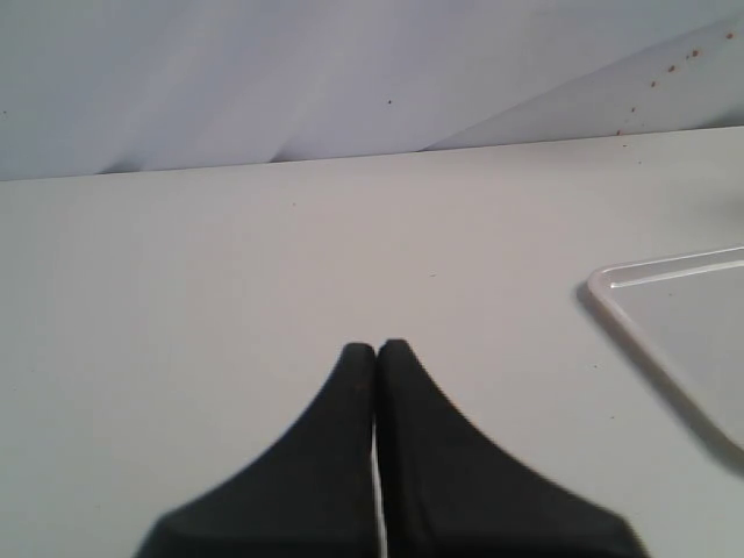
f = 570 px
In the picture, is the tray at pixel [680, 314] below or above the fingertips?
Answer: above
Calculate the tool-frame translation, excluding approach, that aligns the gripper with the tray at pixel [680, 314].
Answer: right: 0.225 m / down: 0.118 m
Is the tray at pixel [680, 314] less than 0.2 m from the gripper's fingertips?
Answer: no
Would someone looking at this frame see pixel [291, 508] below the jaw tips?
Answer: yes
